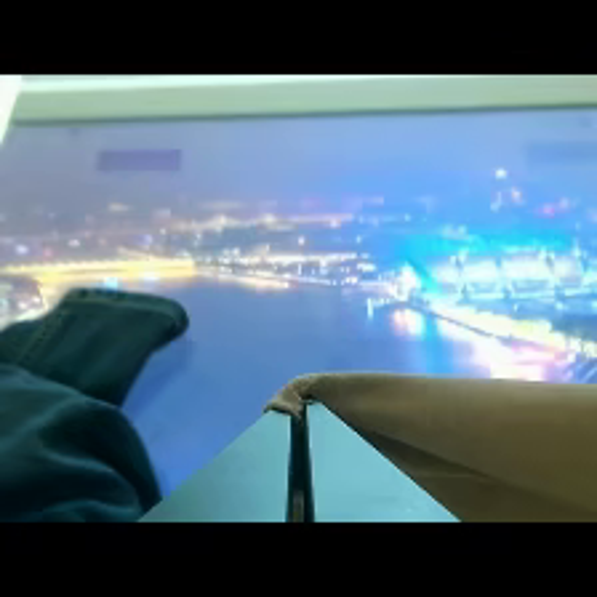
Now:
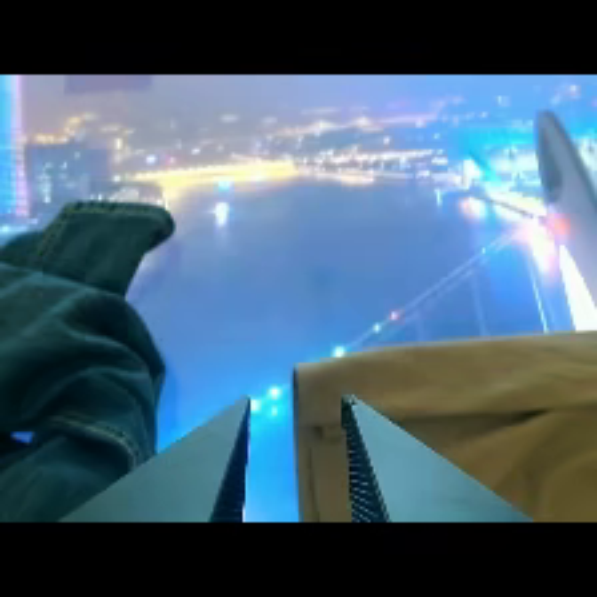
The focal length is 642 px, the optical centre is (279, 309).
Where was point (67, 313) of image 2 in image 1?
[49, 426]
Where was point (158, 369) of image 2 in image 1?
[153, 499]
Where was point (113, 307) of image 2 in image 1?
[105, 421]
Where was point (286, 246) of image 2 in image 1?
[316, 355]
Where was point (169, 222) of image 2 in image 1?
[182, 317]
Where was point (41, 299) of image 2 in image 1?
[21, 406]
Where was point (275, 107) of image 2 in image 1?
[311, 196]
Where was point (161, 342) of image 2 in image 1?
[160, 462]
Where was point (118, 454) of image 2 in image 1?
out of view
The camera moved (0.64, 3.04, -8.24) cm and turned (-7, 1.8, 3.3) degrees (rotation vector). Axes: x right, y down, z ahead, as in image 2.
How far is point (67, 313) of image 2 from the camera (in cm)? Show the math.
In image 1: (49, 426)
Lens distortion: small
Without the rotation = (49, 426) rotated by (7, -1.8, -3.3) degrees = (35, 361)
Disparity in y = 361 - 313 = 48 px
Pixels from centre = 361 - 309 = 52 px
Depth = (focal length · move down - pixels from centre · move ahead) / disparity = (642 · 3.04 - 52 · (-8.24)) / 48 = (1951.68 - (-428.48)) / 48 = 2380.16 / 48 = 49.6 cm
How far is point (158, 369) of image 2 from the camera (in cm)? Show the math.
In image 1: (153, 499)
Lens distortion: small
Without the rotation = (153, 499) rotated by (7, -1.8, -3.3) degrees = (145, 424)
Disparity in y = 424 - 369 = 55 px
Pixels from centre = 424 - 309 = 115 px
Depth = (focal length · move down - pixels from centre · move ahead) / disparity = (642 · 3.04 - 115 · (-8.24)) / 55 = (1951.68 - (-947.6)) / 55 = 2899.28 / 55 = 52.7 cm
